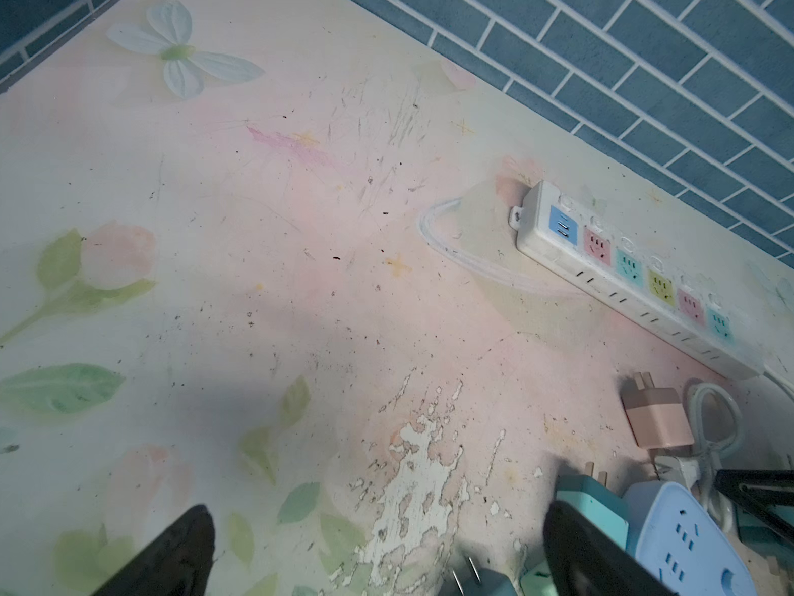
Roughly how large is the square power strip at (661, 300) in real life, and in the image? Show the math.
Physical size ≈ 30.1 cm
Opposite edges: (518, 206), (762, 367)
Size in pixels = √((762 - 518)² + (367 - 206)²) = 292 px
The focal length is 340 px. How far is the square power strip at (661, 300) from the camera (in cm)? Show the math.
Distance from the camera = focal length × physical size / size in pixels = 340 × 30.1 / 292 = 35.0 cm
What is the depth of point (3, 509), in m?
0.151
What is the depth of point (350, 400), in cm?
22.4
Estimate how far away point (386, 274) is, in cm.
27.4
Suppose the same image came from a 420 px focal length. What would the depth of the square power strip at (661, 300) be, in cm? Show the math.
Distance from the camera = focal length × physical size / size in pixels = 420 × 30.1 / 292 = 43.3 cm
